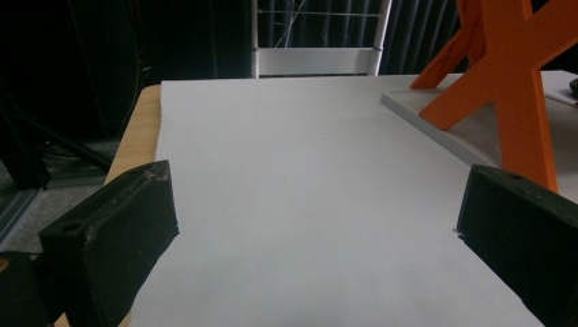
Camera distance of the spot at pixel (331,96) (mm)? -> About 386 mm
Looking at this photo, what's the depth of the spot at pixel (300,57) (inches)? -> About 68.6 in
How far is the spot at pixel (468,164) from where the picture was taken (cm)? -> About 25.4 cm
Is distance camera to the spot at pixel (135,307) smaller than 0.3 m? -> Yes
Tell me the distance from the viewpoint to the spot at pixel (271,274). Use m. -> About 0.154 m
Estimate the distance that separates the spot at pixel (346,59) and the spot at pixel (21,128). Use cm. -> About 163.2 cm
